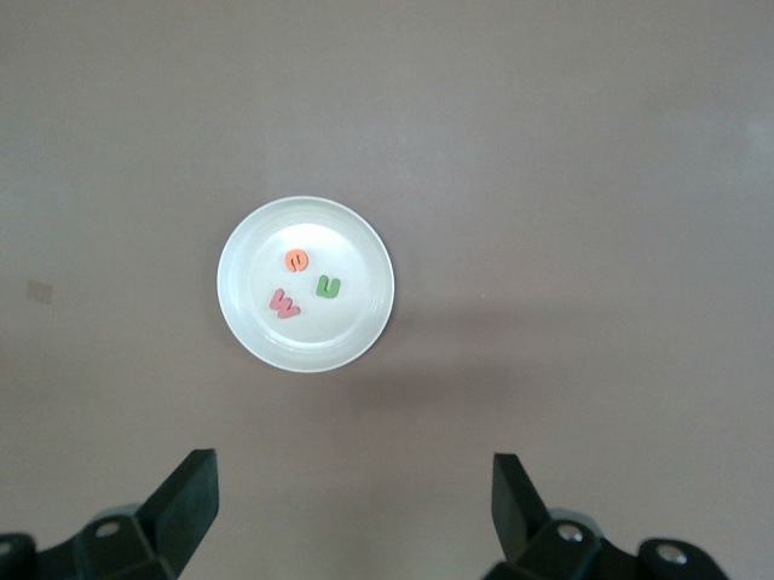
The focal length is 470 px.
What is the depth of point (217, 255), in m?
0.544
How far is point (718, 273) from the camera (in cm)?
53.7
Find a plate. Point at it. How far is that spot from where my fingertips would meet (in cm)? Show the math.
Where the fingertips would meet: at (359, 462), depth ~ 16.4 cm
Plate: at (305, 268), depth ~ 53.9 cm
Ahead = object depth - fingertip depth = 53.9 - 16.4 = 37.5 cm
Right of the fingertips ~ -8.7 cm
Down from the fingertips ~ -8.6 cm
Total distance = sqrt(ahead**2 + right**2 + down**2) = sqrt(37.5**2 + (-8.7)**2 + (-8.6)**2) = 39.4 cm
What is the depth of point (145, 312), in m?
0.555
